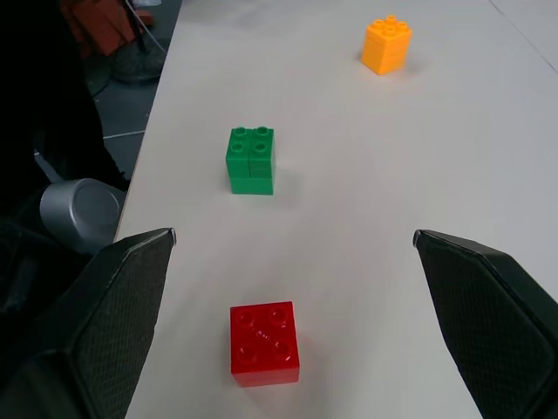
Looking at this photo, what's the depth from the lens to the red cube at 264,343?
15.2 centimeters
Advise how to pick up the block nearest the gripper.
Grip it gently by opposite sides
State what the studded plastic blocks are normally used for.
Building and construction play
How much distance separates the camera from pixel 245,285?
20.7 centimeters
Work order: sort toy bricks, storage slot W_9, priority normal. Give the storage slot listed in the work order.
W_9
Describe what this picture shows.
Red, green and orange studded toy blocks sit spaced apart on a white table, with two black gripper fingers reaching in from the lower corners.
